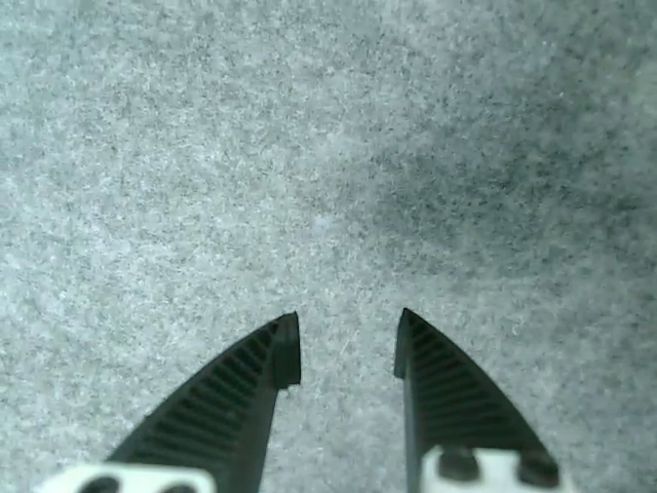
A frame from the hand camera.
Looking through the camera, pixel column 131, row 424 is about 20.9 centimeters away.
From the lens, pixel column 284, row 242 is about 18.4 centimeters away.
Pixel column 364, row 411 lies at roughly 19.7 centimeters from the camera.
Taking depth into account, pixel column 284, row 242 and pixel column 604, row 450 are 15.7 centimeters apart.
The z-distance from the camera to pixel column 612, row 268 is 17.6 centimeters.
